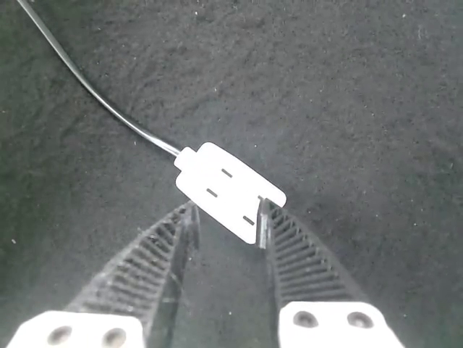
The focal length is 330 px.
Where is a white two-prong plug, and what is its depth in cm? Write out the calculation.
Pixel: (214, 179)
Edges: (206, 212), (243, 163)
Size in pixels = √((243 - 206)² + (212 - 163)²) = 61 px
Real size ≈ 3.0 cm
Distance from the camera = focal length · real size / size in pixels = 330 · 3.0 / 61 = 16.2 cm
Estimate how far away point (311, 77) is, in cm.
18.6
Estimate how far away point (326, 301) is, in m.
0.084
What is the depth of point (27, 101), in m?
0.179
